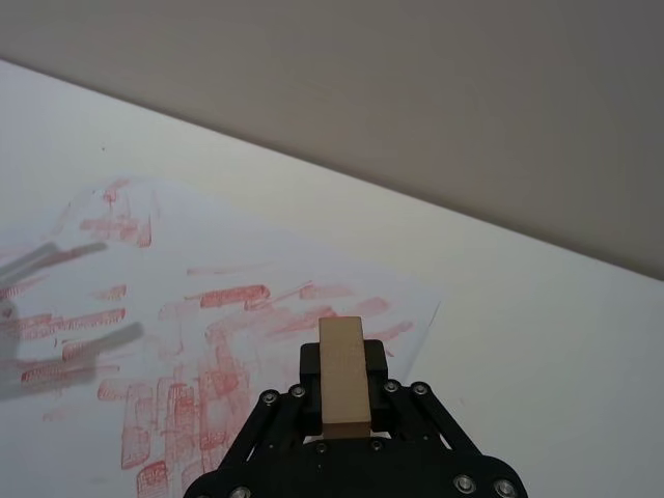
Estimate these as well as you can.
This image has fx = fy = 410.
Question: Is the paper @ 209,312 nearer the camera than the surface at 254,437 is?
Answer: No

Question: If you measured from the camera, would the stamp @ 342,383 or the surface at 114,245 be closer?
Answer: The stamp @ 342,383

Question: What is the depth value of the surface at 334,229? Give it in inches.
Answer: 12.2 in

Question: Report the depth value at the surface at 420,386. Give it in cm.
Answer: 14.3 cm

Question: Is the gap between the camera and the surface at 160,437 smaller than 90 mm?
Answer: No

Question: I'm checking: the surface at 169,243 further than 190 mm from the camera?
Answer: Yes

